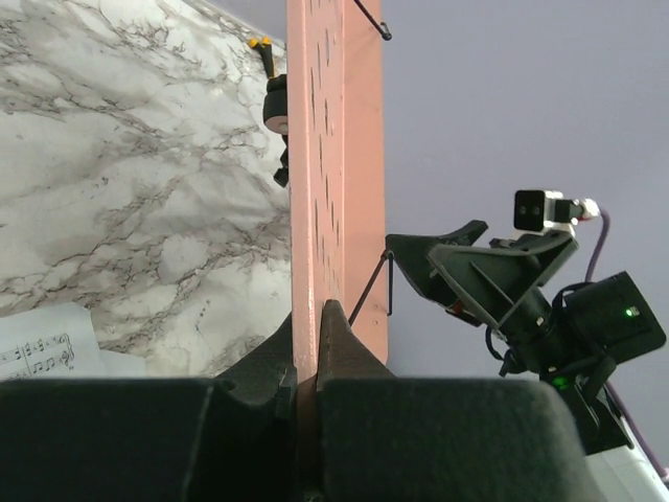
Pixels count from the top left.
Q1. In this picture, how far from the camera is point (553, 158)?
A1. 64.6 cm.

Q2. In this picture, how far from the camera is point (179, 146)?
A2. 49.7 cm.

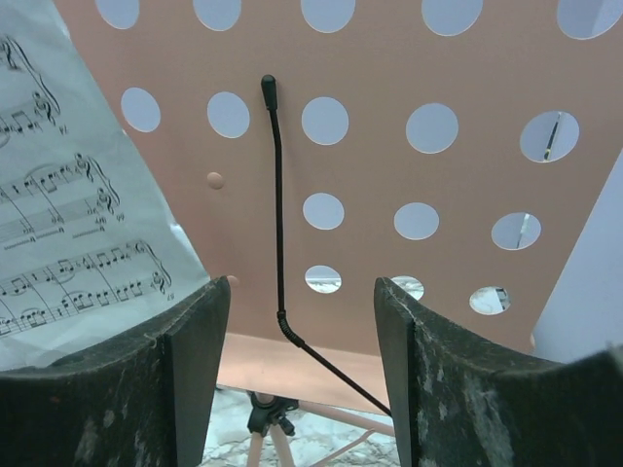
Q3. In this picture, how far from the camera is point (467, 23)?
A3. 12.1 cm.

Q4. In this picture, how far from the camera is point (444, 352)?
A4. 7.4 cm.

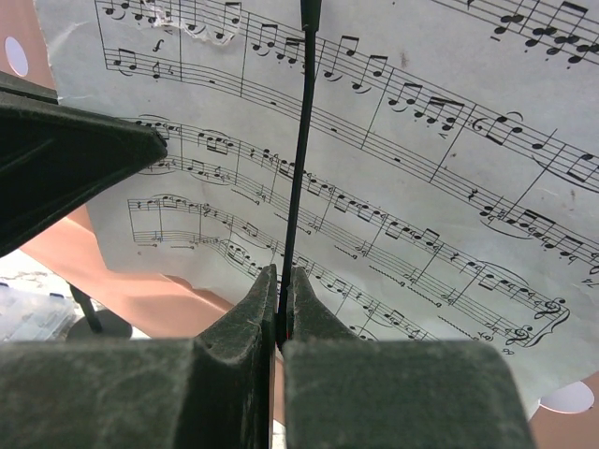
Q5. In this picture, how far from the camera is point (338, 89)?
A5. 13.3 cm.

Q6. In this picture, how far from the camera is point (562, 119)?
A6. 11.2 cm.

